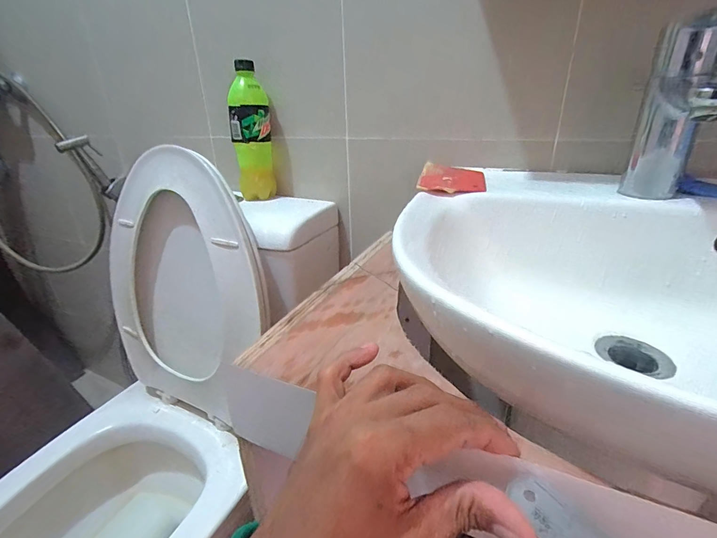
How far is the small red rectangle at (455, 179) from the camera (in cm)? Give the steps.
Endpoints: (419, 176), (486, 188)
True span ≈ 8.7 cm
Apparent span = √((486 − 419)² + (188 − 176)²) = 68 px
Focal length ≈ 360 px
Distance from the camera = focal length × true span / apparent span = 360 × 8.7 / 68 = 46.1 cm
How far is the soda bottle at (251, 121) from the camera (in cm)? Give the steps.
Endpoints: (244, 59), (257, 200)
True span ≈ 23.1 cm
Apparent span = √((257 − 244)² + (200 − 59)²) = 142 px
Distance from the camera = focal length × true span / apparent span = 360 × 23.1 / 142 = 58.6 cm
